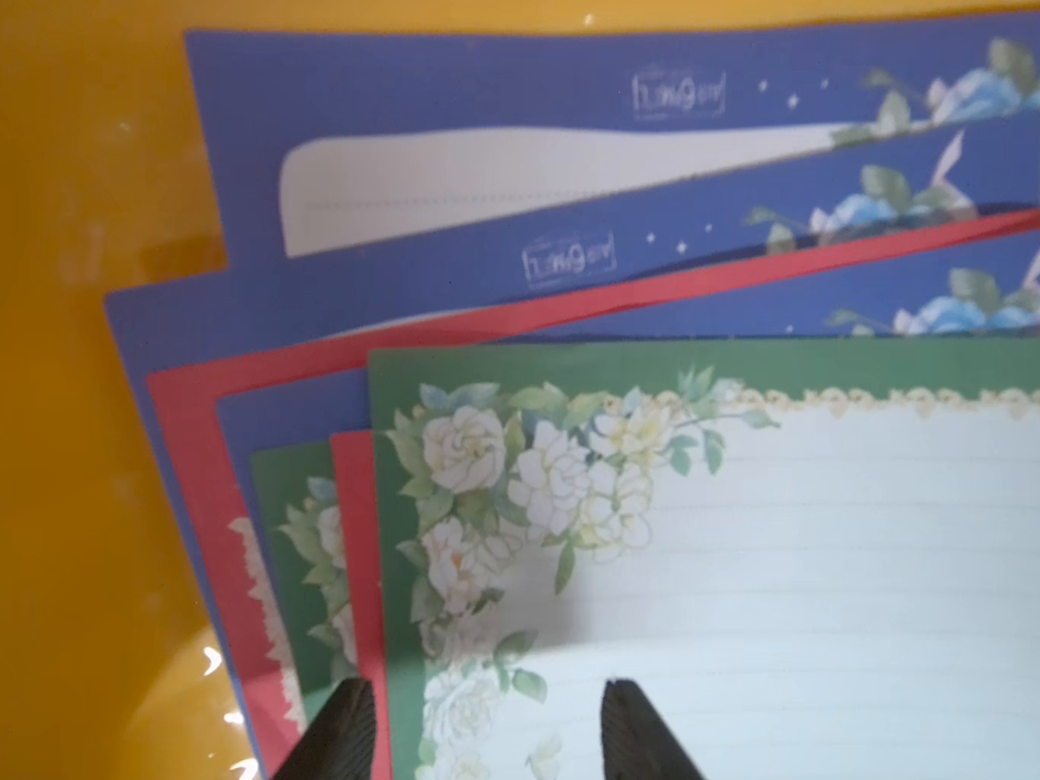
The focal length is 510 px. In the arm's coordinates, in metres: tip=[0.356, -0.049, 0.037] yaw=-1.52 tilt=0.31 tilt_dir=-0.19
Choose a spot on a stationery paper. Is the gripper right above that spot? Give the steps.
Stationery paper: at (874, 545)
Where the gripper would land: (477, 648)
Gap right in the image ≈ 0.084 m
Gap up in the image ≈ 0.021 m
Image right, in the arm's axes = (cos(yaw), sin(yaw)) = (cos(-1.52), sin(-1.52)) = (0.051, -0.999)
Image up, in the arm's axes = (-sin(yaw), cos(yaw)) = (0.999, 0.051)
Move = gap right × image right + gap up × image up = 0.084 × (0.051, -0.999) + 0.021 × (0.999, 0.051) = (0.025, -0.083) m
New position = tip + move = (0.356, -0.049) + (0.025, -0.083) = (0.381, -0.132) m
Length of the move = √(0.025² + (-0.083)²) = 0.087 m
Lined up (within 0.02 m)? 0.087 ≥ 0.02, so no
